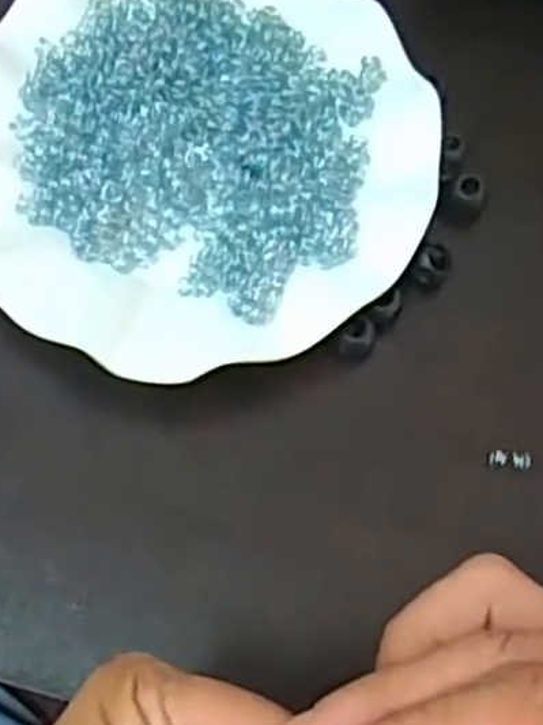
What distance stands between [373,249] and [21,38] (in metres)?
0.16

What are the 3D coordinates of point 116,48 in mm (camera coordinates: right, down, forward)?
(-61, -123, 366)

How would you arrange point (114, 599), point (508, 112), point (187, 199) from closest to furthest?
point (114, 599) → point (187, 199) → point (508, 112)

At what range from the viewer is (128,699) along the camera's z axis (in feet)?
0.69

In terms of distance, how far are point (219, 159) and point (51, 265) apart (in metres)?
0.08

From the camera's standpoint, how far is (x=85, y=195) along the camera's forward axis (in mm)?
352

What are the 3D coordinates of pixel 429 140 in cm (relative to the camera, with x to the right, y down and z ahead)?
(5.9, -8.3, 35.7)

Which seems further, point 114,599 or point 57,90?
point 57,90

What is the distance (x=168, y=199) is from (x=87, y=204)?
3.1 centimetres

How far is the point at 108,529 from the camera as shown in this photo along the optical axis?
313mm

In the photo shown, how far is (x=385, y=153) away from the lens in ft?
1.18

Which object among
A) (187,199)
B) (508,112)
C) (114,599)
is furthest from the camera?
(508,112)

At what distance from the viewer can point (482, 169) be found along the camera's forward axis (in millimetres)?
429

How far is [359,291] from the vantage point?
1.101 feet

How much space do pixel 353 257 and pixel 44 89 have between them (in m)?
0.14

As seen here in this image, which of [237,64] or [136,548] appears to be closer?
[136,548]

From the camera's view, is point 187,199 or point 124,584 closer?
point 124,584

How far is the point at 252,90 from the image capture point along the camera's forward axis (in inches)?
14.37

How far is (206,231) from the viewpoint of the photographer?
35.0 cm

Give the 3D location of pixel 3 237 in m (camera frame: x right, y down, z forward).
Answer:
(-0.100, -0.046, 0.340)

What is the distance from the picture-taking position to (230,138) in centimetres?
35.9

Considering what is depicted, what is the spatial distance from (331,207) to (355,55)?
0.07 meters

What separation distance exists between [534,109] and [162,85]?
174 millimetres
